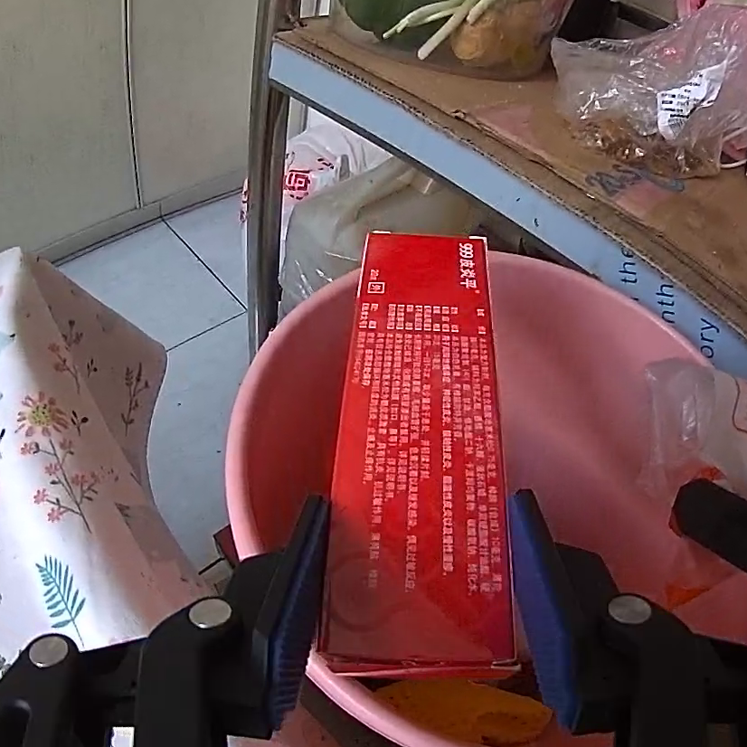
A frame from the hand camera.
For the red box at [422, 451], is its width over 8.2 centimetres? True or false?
false

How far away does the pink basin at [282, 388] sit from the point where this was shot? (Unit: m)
about 0.205 metres

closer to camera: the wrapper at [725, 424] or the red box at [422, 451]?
the red box

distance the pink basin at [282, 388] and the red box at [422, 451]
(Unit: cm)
about 9.2 centimetres

